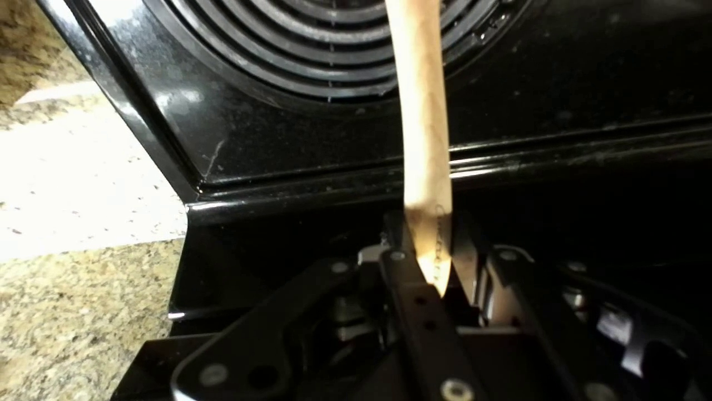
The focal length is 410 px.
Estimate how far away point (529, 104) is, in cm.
27.3
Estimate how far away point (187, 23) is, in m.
0.22
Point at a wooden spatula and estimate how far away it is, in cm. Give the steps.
Location: (416, 25)
Edges: (404, 148), (448, 145)
Size in the image = sqrt((448 - 404)**2 + (148 - 145)**2) = 44 px
Actual size ~ 1.7 cm
Depth = focal length * actual size / size in the image = 410 * 1.7 / 44 = 15.8 cm
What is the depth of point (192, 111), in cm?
27.2
